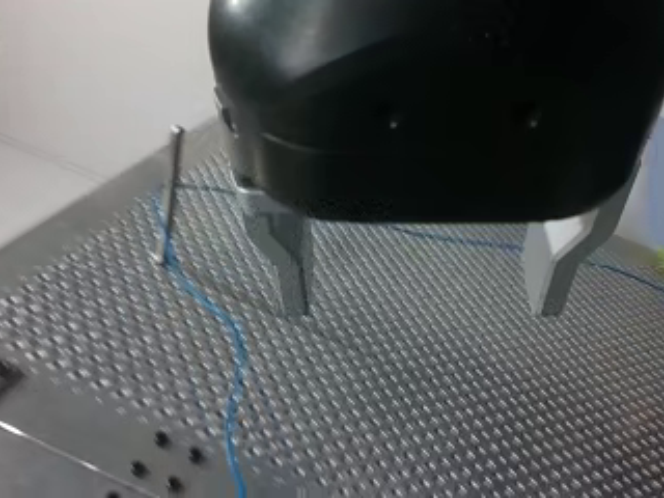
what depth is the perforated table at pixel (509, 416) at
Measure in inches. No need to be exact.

~24 inches

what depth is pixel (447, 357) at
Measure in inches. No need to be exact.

~26 inches

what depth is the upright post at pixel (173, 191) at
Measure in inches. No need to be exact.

~25 inches

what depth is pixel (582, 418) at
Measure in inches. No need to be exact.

~25 inches

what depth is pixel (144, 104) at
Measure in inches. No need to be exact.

~69 inches

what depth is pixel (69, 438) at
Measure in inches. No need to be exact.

~19 inches

